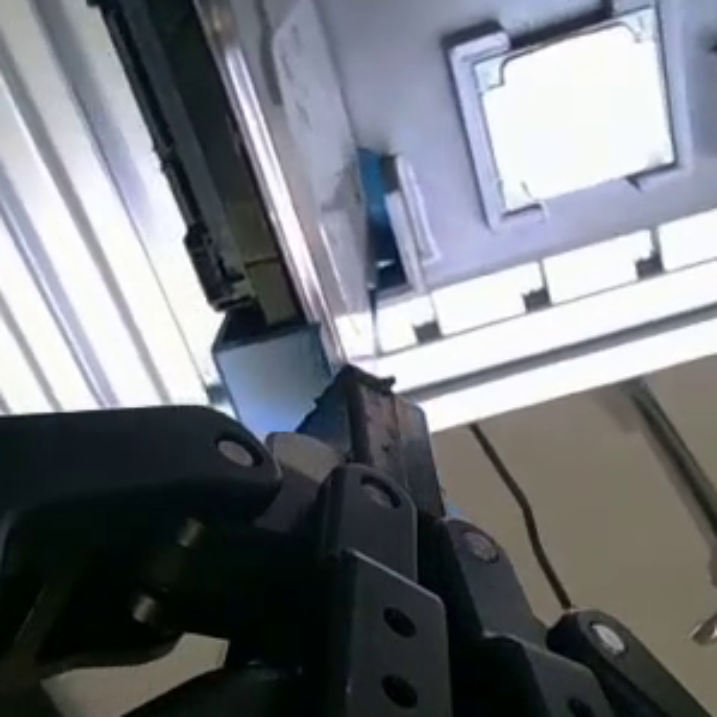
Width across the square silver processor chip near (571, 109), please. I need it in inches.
2.3 in
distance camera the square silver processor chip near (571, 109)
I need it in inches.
11.1 in
